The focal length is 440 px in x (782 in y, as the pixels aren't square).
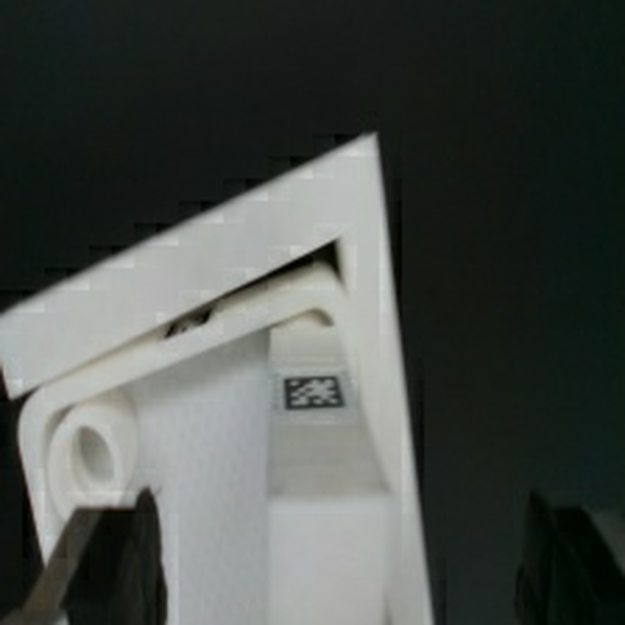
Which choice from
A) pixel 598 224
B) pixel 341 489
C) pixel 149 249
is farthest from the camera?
pixel 598 224

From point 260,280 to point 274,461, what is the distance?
0.308 feet

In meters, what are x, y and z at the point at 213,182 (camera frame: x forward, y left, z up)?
(0.215, 0.051, 0.034)

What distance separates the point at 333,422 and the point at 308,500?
0.031m

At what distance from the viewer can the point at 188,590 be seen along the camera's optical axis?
0.237 meters

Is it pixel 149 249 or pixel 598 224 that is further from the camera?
pixel 598 224

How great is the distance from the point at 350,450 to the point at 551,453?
0.181 metres

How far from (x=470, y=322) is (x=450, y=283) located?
0.017m

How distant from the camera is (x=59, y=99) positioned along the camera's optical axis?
20.5 centimetres

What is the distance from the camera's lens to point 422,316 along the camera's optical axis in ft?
0.763

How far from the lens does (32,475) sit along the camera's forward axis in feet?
0.643

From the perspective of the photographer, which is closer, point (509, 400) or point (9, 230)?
point (9, 230)

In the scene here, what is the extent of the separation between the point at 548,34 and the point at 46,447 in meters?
0.263

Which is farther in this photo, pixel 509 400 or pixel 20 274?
pixel 509 400

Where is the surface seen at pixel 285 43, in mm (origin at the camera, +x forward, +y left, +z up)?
(210, 15, 71)

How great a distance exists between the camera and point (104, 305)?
0.630ft

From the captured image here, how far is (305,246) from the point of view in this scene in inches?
7.66

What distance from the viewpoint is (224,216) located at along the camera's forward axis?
18.9 cm

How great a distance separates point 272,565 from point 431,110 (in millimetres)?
162

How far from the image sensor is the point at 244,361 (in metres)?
0.225

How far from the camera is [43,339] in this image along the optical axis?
0.193 m

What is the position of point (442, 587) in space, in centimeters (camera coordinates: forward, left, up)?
(25.3, -7.2, -9.0)

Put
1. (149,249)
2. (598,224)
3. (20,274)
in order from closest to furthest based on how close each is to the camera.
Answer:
(149,249)
(20,274)
(598,224)
